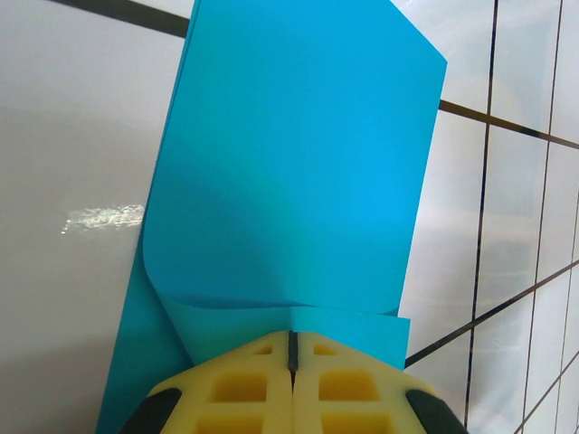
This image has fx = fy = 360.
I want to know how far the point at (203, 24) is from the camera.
The camera is 73 millimeters from the point at (203, 24).
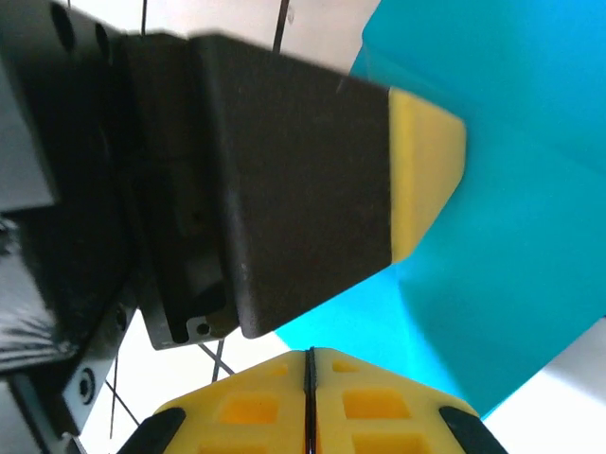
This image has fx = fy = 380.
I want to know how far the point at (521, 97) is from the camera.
The camera is 92 millimeters from the point at (521, 97).
